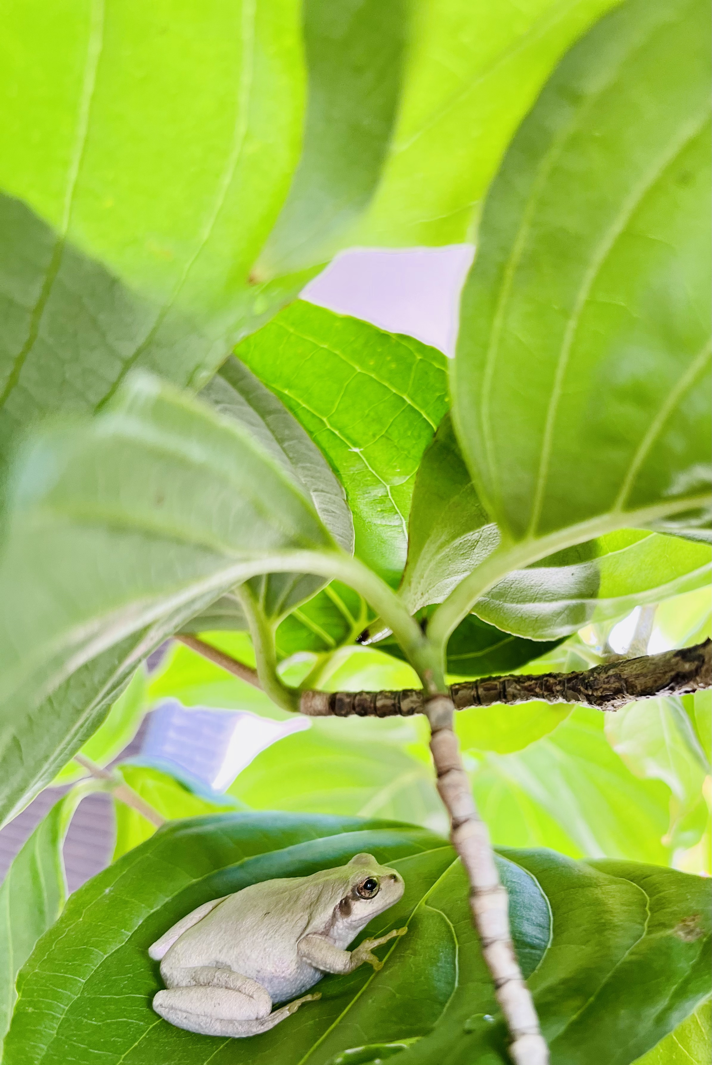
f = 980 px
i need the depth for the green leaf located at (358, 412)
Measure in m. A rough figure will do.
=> In this image, the depth of the green leaf located at (358, 412) is roughly 0.13 metres.
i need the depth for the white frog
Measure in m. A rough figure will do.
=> In this image, the depth of the white frog is roughly 0.13 metres.
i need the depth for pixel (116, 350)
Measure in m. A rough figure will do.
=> In this image, the depth of pixel (116, 350) is roughly 0.09 metres.
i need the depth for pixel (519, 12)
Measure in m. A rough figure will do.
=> In this image, the depth of pixel (519, 12) is roughly 0.09 metres.
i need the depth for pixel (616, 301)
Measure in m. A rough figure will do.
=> In this image, the depth of pixel (616, 301) is roughly 0.09 metres.
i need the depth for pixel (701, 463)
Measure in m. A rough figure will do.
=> In this image, the depth of pixel (701, 463) is roughly 0.09 metres.
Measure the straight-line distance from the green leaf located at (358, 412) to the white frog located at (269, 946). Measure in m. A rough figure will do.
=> As the crow flies, the green leaf located at (358, 412) to the white frog located at (269, 946) is 0.07 metres.
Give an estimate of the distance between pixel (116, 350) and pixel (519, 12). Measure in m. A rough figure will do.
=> Pixel (116, 350) and pixel (519, 12) are 0.05 metres apart.
